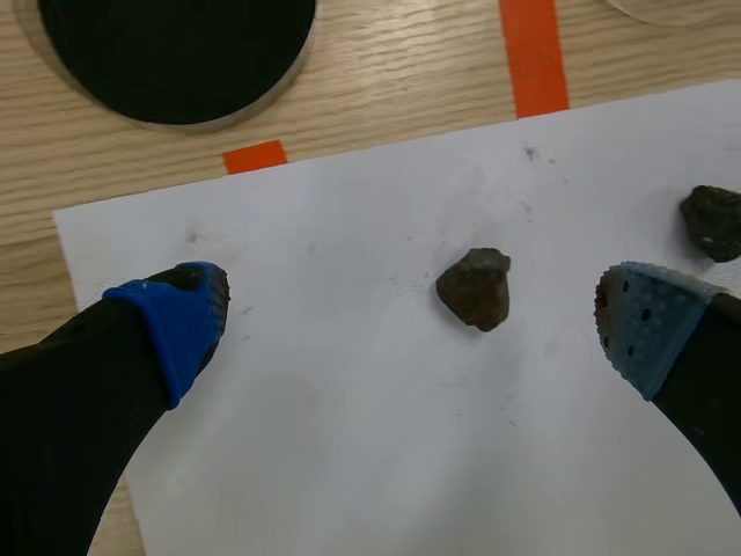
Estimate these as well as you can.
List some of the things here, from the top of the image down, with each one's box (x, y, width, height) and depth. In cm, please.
- orange tape strip: [499, 0, 69, 118], 15.8 cm
- black round dish: [38, 0, 278, 126], 14.4 cm
- white paper sheet: [56, 81, 685, 475], 16.3 cm
- orange tape strip: [223, 140, 64, 35], 15.3 cm
- brown rock: [680, 185, 61, 78], 15.7 cm
- brown rock: [436, 248, 75, 83], 14.7 cm

